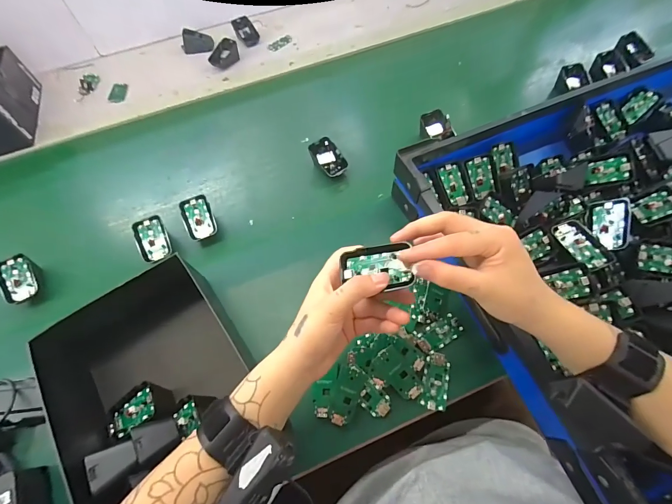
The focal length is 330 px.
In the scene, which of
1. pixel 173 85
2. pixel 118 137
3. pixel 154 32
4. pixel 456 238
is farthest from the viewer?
pixel 154 32

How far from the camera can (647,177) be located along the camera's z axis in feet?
1.601

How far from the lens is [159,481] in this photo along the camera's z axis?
0.244 metres

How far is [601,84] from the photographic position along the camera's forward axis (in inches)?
19.83

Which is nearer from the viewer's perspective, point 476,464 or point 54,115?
point 476,464

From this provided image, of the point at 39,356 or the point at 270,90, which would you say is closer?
the point at 39,356

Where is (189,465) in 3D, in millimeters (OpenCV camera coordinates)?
(-112, 163, 248)

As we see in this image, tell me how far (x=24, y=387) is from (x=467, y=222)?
539 mm

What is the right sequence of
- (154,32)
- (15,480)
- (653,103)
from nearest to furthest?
(15,480), (653,103), (154,32)

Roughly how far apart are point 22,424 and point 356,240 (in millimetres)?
479

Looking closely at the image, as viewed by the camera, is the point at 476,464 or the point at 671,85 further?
the point at 671,85

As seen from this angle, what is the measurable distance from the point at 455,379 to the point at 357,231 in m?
0.238

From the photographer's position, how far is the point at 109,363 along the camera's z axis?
0.400m

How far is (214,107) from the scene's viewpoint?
2.186 ft

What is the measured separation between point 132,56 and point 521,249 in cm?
98.6

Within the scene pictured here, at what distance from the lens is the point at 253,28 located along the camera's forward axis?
790 mm

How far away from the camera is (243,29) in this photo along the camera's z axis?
787mm

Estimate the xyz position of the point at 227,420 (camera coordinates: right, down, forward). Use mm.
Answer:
(-87, 134, 260)

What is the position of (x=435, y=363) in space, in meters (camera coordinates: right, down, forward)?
(0.125, 0.139, 0.406)

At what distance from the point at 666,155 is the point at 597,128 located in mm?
99

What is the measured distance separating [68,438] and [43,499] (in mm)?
98

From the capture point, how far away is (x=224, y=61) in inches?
29.15

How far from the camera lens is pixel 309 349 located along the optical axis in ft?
0.912
